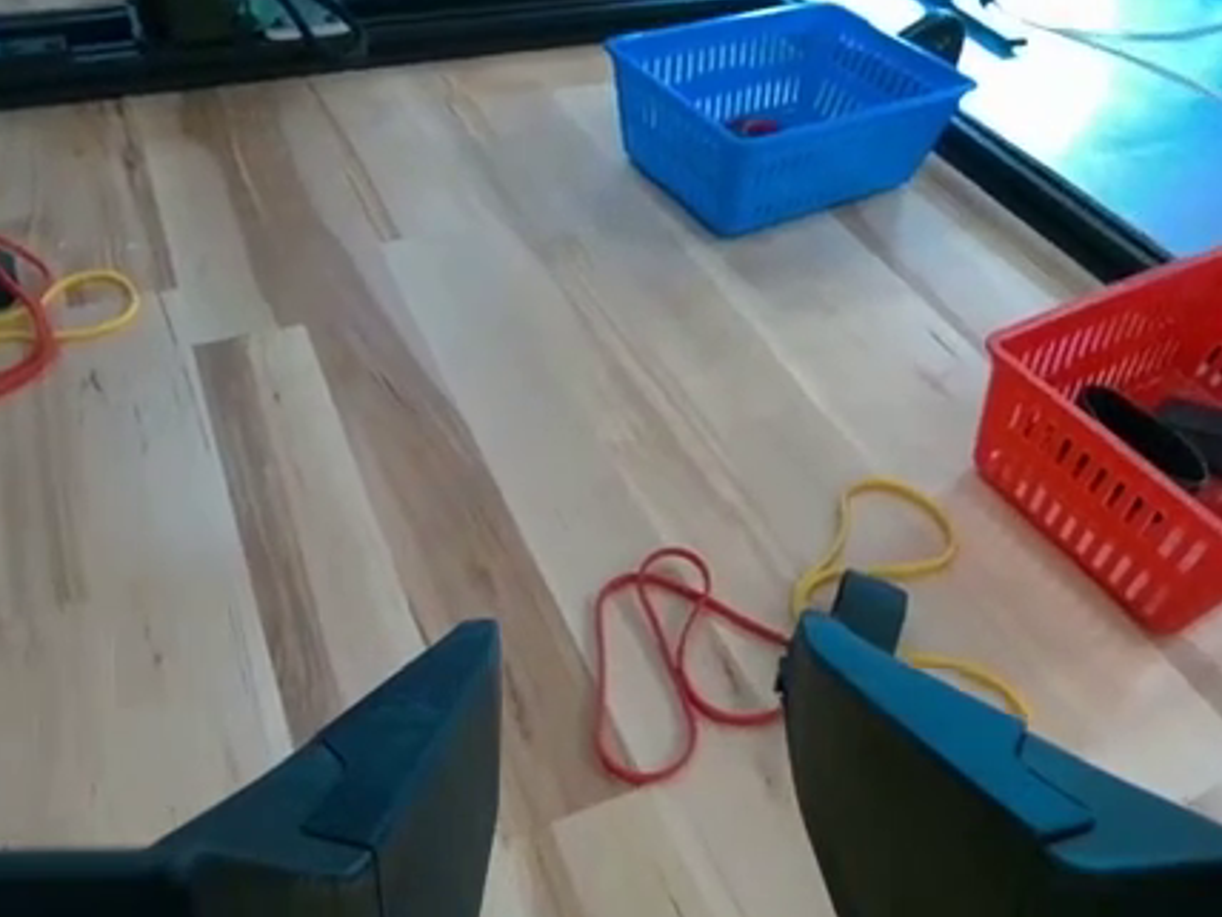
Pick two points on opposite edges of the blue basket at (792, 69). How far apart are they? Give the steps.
True span: about 17.0 cm
Opposite edges: (627, 144), (972, 82)
Span in pixels = sqrt((972 - 627)^2 + (144 - 82)^2) = 351 px
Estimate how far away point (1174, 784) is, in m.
0.268
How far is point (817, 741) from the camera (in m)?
0.091
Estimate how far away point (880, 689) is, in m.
0.083
